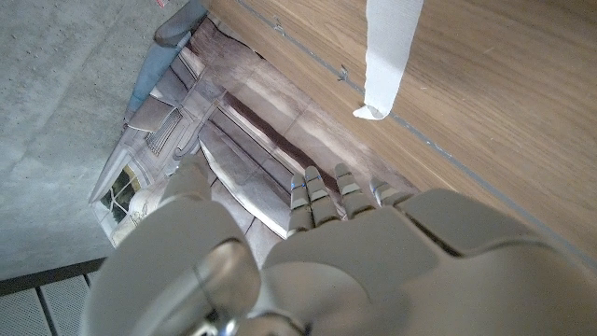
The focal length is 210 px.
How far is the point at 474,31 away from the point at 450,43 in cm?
2.1

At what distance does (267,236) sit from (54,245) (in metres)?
1.286

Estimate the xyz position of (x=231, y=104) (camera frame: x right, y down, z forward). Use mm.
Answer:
(-226, -230, 756)

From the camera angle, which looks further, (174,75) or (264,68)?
(174,75)

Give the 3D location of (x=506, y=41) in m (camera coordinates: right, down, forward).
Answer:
(0.142, -0.080, 0.139)

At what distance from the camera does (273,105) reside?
70.7 cm

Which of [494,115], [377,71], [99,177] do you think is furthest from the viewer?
[99,177]

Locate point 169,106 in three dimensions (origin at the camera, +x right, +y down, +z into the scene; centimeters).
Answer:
(-53.4, -26.0, 88.9)

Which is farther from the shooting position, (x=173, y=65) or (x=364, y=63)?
(x=173, y=65)

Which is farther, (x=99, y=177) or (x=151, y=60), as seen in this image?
(x=99, y=177)

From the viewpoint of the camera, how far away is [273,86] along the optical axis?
71.8cm

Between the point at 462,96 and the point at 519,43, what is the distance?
7.1cm

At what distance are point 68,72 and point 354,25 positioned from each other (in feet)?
3.268

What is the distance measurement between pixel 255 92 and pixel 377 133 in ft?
1.514

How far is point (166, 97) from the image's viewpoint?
0.881 m

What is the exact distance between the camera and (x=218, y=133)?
0.757m

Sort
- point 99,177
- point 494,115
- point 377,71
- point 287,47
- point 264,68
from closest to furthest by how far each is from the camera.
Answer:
1. point 494,115
2. point 377,71
3. point 287,47
4. point 264,68
5. point 99,177

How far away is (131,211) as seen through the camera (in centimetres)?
83.4

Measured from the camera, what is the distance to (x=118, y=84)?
0.852m

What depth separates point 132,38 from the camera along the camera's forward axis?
79.0cm

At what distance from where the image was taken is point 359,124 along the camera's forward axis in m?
0.502

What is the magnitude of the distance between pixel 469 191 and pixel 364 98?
0.225 m

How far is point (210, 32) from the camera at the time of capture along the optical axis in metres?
0.858
